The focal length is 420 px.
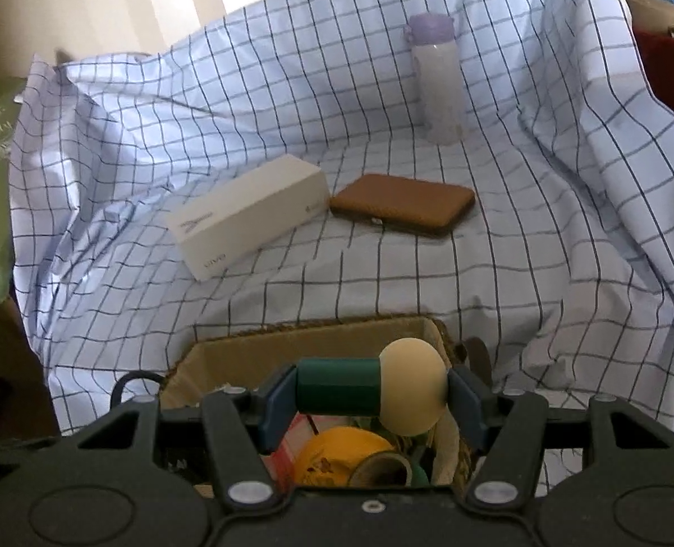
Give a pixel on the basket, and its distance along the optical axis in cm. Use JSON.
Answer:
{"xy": [265, 350], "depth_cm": 35.7}

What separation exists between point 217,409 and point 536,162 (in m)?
0.447

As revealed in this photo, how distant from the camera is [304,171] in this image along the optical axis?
46.9 centimetres

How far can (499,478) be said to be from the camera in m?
0.057

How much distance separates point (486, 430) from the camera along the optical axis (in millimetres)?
83

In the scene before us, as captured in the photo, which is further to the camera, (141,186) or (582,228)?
(141,186)

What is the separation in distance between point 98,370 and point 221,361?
155mm

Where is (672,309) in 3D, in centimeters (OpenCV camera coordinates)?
(28.1, 3.1, 27.0)

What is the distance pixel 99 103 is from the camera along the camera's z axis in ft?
1.989

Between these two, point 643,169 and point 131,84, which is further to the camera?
point 131,84

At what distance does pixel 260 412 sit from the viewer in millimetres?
96

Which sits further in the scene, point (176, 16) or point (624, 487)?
point (176, 16)

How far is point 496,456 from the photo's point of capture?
0.208 feet

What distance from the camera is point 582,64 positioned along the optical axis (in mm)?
314

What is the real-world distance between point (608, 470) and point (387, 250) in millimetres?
333

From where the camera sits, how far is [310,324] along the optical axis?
0.354 m

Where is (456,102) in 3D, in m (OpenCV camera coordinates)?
(0.160, -0.235, 0.523)

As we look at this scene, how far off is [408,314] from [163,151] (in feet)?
1.761
